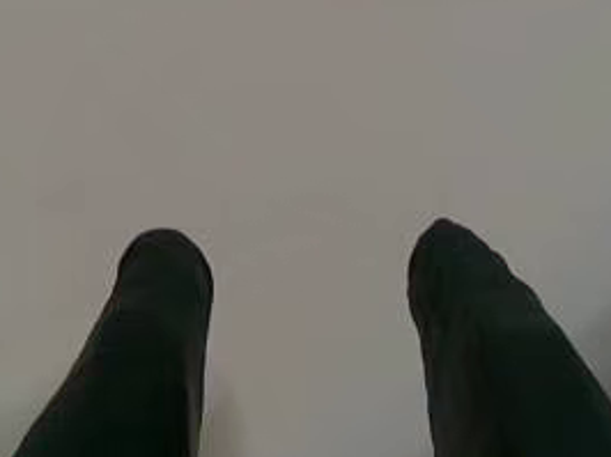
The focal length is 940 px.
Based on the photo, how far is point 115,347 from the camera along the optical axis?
0.077 meters

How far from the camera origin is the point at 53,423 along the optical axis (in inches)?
2.76

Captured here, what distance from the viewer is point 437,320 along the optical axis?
0.307 feet

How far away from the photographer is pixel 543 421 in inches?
2.89

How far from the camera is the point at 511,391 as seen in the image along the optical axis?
0.077 meters

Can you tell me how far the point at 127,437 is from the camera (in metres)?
0.069

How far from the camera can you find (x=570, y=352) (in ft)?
0.265

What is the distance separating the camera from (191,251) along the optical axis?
0.103m

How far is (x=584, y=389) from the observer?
76 millimetres
